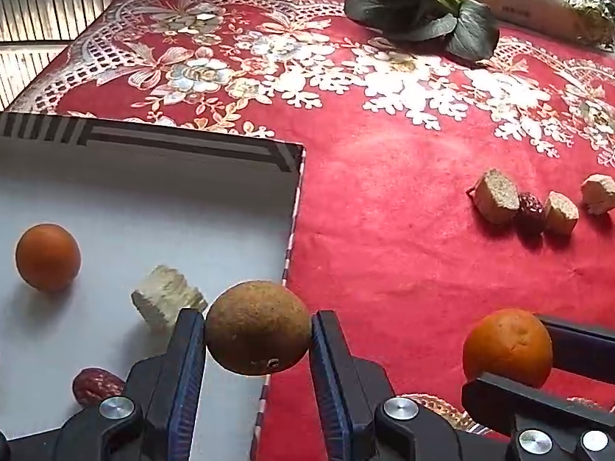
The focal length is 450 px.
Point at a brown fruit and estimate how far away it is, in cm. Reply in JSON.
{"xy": [258, 326], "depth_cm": 11.0}
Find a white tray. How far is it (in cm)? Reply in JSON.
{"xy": [143, 196], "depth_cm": 25.4}
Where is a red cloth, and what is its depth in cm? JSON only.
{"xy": [397, 129], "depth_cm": 31.0}
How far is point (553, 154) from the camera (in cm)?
30.6
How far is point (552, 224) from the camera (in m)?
0.247
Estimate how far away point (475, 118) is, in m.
0.327
